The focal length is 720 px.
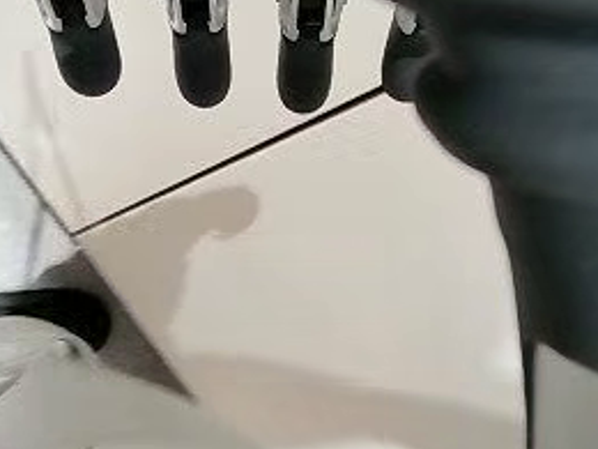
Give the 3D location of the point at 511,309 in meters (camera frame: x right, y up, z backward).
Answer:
(0.086, -0.035, -0.297)

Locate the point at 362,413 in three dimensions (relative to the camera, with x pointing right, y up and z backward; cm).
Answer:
(3.8, -11.5, -43.8)

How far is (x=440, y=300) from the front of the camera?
324mm

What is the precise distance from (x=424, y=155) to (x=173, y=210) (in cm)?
21.4

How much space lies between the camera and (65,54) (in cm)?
16.4

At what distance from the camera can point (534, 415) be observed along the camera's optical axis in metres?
0.092

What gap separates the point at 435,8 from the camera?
0.065 metres

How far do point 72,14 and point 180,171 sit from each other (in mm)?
264

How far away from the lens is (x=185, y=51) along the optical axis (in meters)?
0.182

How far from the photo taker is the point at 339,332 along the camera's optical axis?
1.307 ft

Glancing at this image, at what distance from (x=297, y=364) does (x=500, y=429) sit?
144 mm

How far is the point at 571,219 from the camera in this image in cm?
7.1

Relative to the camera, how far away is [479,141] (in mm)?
69

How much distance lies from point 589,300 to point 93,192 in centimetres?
47.2

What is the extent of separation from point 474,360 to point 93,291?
0.411 m

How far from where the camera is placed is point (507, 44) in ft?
0.205

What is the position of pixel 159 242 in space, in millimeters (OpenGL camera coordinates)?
(-95, -13, -483)
